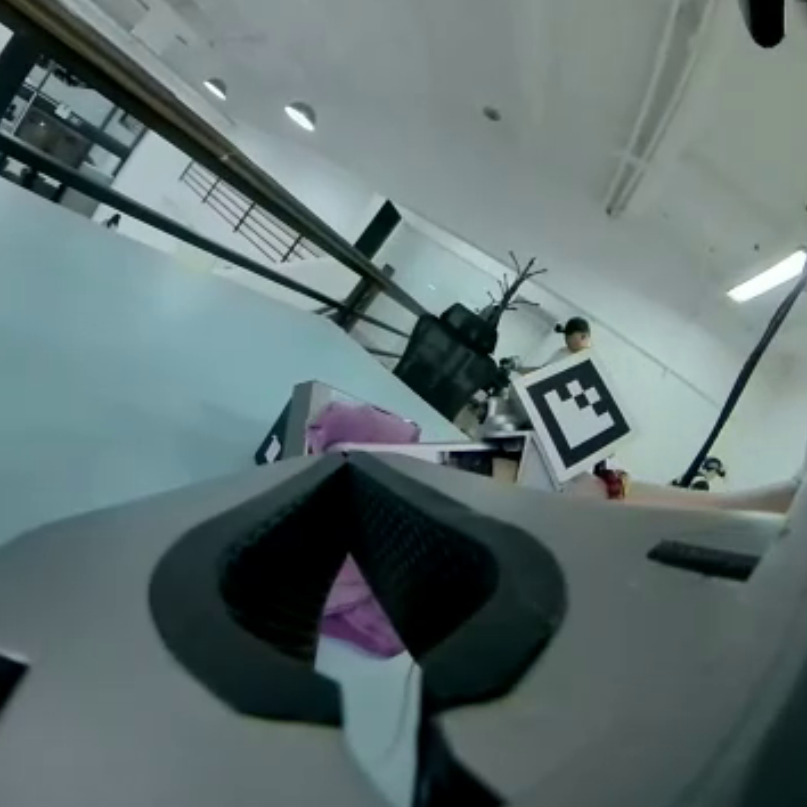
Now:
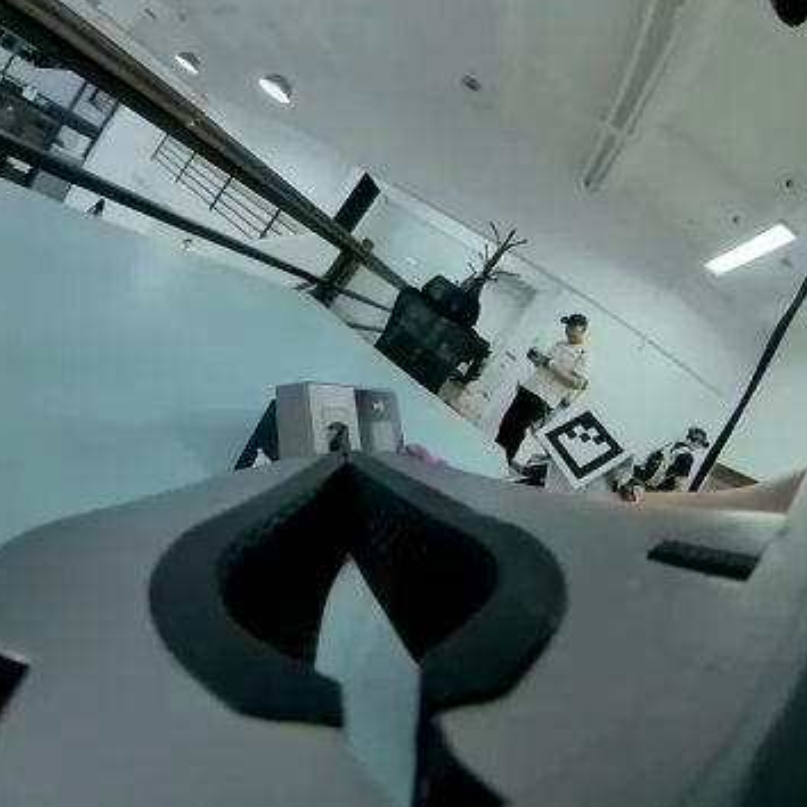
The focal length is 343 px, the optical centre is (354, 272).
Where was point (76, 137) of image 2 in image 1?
[106, 156]
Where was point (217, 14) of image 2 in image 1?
[246, 43]
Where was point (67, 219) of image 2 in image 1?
[96, 236]
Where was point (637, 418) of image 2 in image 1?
[656, 447]
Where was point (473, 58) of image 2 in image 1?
[492, 88]
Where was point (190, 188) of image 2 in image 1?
[216, 210]
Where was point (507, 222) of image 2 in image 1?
[527, 250]
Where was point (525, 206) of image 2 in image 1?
[545, 234]
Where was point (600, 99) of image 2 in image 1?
[619, 127]
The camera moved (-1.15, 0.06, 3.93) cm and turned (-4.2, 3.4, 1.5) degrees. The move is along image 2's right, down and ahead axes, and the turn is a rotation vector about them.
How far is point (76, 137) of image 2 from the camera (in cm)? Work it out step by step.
Match in image 1: (106, 156)
Lens distortion: too large to triangulate
Depth by eye: about 577.3 cm
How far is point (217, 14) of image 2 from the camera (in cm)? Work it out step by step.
Match in image 1: (246, 43)
Lens distortion: too large to triangulate
Depth by eye: about 480.5 cm
